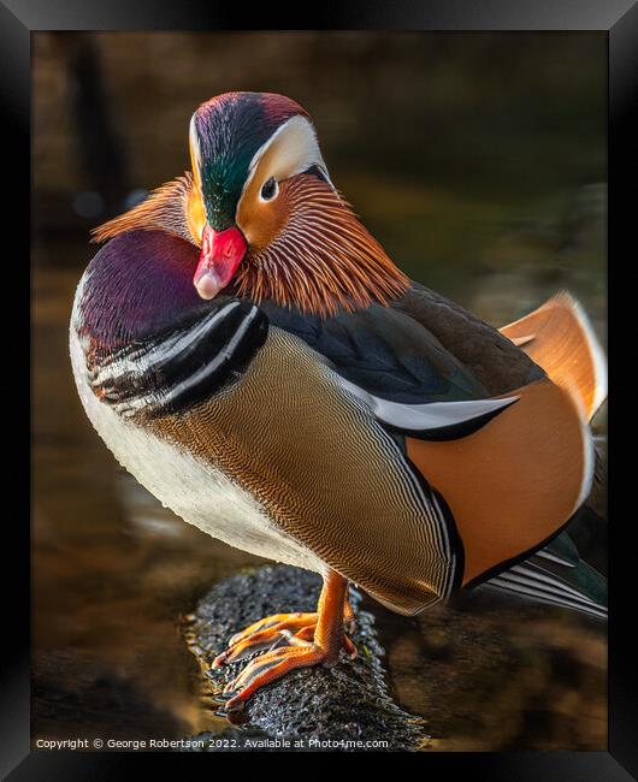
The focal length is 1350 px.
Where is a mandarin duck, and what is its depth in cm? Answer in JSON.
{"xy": [330, 391], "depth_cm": 62.9}
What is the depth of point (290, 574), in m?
0.716
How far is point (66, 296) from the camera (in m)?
0.671
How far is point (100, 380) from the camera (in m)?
0.642
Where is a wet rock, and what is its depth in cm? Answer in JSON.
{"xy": [302, 691], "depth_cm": 66.8}
